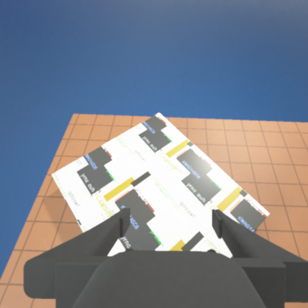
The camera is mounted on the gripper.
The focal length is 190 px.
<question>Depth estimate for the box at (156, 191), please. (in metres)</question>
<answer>0.244</answer>
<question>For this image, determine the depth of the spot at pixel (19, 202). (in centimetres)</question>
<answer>116.3</answer>
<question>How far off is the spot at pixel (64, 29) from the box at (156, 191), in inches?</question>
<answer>110.0</answer>
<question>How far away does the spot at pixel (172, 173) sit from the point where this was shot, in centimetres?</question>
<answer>25.6</answer>
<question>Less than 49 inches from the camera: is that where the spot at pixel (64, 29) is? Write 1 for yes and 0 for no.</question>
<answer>0</answer>
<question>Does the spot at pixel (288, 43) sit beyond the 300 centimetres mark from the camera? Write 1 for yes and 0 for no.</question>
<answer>0</answer>
